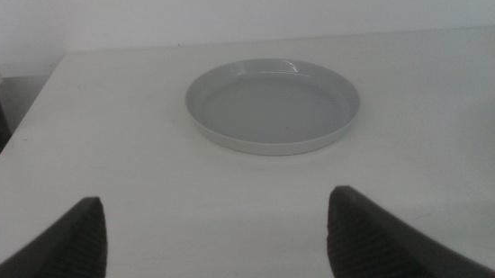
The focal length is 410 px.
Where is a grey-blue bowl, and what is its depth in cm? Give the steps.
Pixel: (273, 103)
Edges: (187, 107), (358, 107)
Apparent size = 358 − 187 = 171 px
Real size ≈ 18.2 cm
Depth = focal length × real size / apparent size = 410 × 18.2 / 171 = 43.6 cm
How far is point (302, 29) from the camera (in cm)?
62.0
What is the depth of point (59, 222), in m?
0.099
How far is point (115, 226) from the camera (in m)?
0.322
